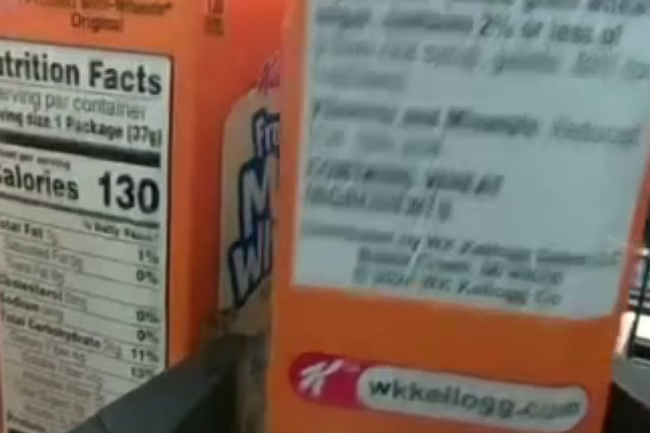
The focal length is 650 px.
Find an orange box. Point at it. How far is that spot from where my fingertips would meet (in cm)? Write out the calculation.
Where the fingertips would meet: at (408, 367), depth ≈ 11.0 cm
Orange box: at (485, 45), depth ≈ 6.4 cm
Ahead = object depth - fingertip depth = 6.4 - 11.0 = -4.6 cm
Right of the fingertips ≈ 0.3 cm
Down from the fingertips ≈ -3.9 cm
Straight-line distance = √(ahead² + right² + down²) = √((-4.6)² + 0.3² + (-3.9)²) = 6.0 cm
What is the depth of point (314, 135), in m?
0.070
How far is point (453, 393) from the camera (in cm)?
7.6
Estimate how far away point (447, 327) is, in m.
0.073
